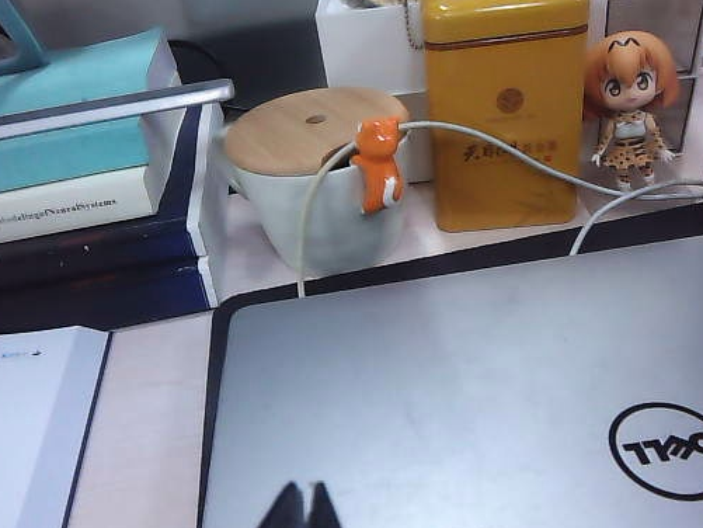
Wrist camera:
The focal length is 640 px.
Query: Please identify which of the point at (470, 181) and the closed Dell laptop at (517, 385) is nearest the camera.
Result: the closed Dell laptop at (517, 385)
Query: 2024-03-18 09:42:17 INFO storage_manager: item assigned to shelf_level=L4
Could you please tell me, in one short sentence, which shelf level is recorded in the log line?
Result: The recorded shelf level is L4.
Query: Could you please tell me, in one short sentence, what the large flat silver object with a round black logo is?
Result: It is a laptop.
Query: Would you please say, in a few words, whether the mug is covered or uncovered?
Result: Covered with a lid
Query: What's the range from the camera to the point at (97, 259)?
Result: about 34.5 cm
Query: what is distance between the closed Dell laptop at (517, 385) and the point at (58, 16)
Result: about 47.3 cm
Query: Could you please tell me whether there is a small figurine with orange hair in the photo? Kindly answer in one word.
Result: Yes
